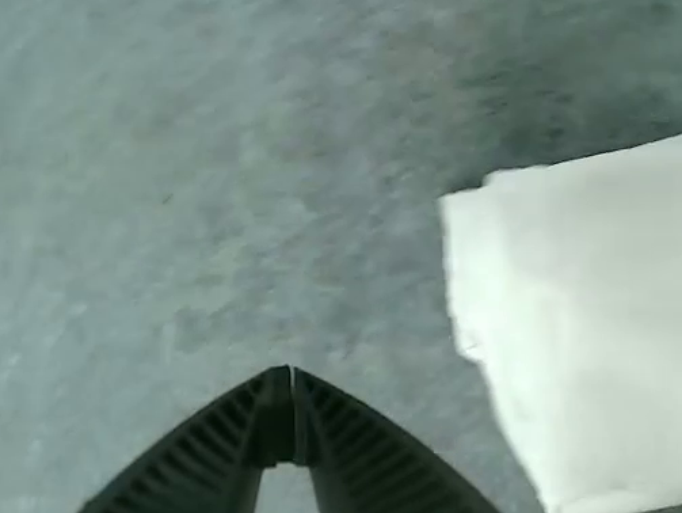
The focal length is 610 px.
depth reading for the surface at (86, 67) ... 30 centimeters
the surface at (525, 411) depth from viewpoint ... 26 centimeters
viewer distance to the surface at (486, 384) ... 27 centimeters
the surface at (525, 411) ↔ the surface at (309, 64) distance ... 18 centimeters
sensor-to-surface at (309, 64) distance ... 28 centimeters
